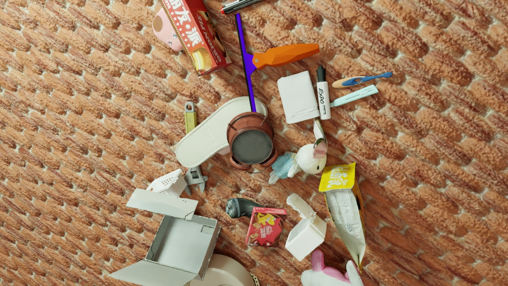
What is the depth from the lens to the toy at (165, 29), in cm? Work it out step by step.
Opposite edges: (158, 10), (179, 51)
Actual size across the view ≈ 11.5 cm
Size in pixels = sqrt((179 - 158)^2 + (51 - 10)^2) = 46 px
Focal length ≈ 360 px
Distance from the camera = focal length * actual size / size in pixels = 360 * 11.5 / 46 = 90.0 cm
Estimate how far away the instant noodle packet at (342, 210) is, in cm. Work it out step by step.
Opposite edges: (340, 164), (360, 271)
Actual size across the view ≈ 25.9 cm
Size in pixels = sqrt((360 - 340)^2 + (271 - 164)^2) = 109 px
Distance from the camera = focal length * actual size / size in pixels = 360 * 25.9 / 109 = 85.5 cm
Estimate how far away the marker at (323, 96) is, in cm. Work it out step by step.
Opposite edges: (320, 65), (325, 119)
Actual size across the view ≈ 12.9 cm
Size in pixels = sqrt((325 - 320)^2 + (119 - 65)^2) = 54 px
Distance from the camera = focal length * actual size / size in pixels = 360 * 12.9 / 54 = 86.0 cm
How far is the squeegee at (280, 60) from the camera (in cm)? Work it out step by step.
Opposite edges: (237, 13), (256, 111)
Actual size across the view ≈ 23.3 cm
Size in pixels = sqrt((256 - 237)^2 + (111 - 13)^2) = 100 px
Distance from the camera = focal length * actual size / size in pixels = 360 * 23.3 / 100 = 83.9 cm
